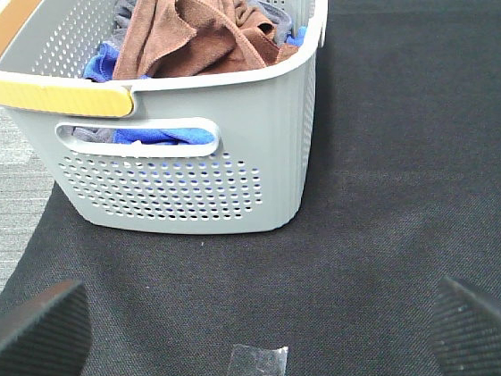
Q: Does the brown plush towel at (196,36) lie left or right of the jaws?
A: left
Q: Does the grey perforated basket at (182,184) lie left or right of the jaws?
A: left
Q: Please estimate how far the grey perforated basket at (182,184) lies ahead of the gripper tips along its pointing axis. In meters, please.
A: about 0.243 m
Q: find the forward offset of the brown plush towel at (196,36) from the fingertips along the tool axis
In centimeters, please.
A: about 38.0 cm
